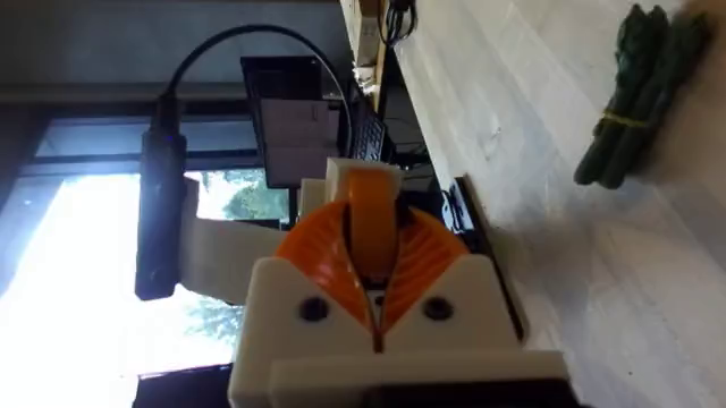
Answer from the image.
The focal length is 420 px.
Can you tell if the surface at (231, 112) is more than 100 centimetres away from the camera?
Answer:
yes
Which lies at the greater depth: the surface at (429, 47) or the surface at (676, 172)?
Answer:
The farther one is the surface at (429, 47).
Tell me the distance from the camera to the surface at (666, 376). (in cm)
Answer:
Estimated at 22.6 centimetres.
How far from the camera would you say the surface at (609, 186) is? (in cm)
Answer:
About 24.4 centimetres.
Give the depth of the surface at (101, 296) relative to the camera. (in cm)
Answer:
About 286.1 centimetres.
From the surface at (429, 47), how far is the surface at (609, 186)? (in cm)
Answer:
I get 43.0 centimetres.
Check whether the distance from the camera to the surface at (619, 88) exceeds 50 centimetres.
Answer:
no
